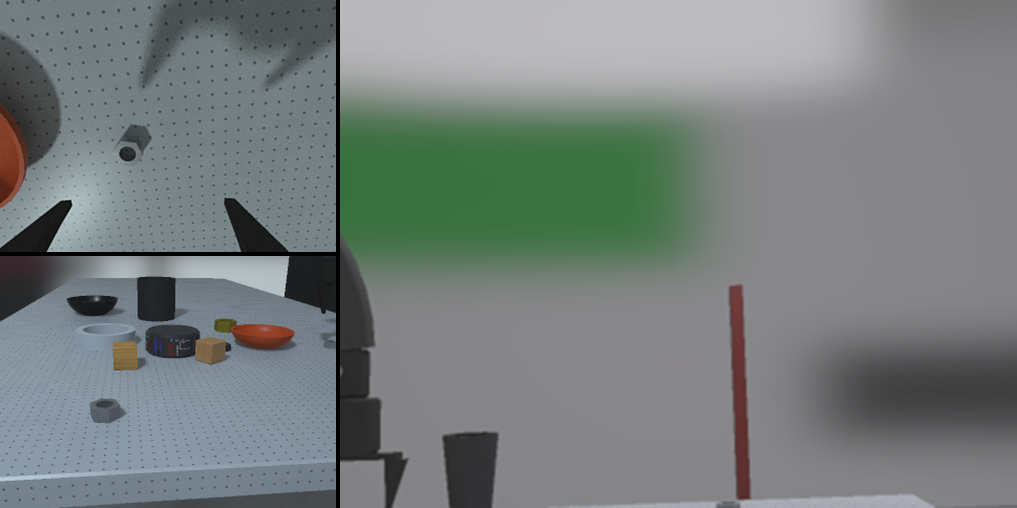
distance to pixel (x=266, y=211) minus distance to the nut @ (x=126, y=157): 2.3 cm
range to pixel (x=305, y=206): 17.6 cm
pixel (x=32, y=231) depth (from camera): 8.4 cm
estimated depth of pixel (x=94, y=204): 17.5 cm
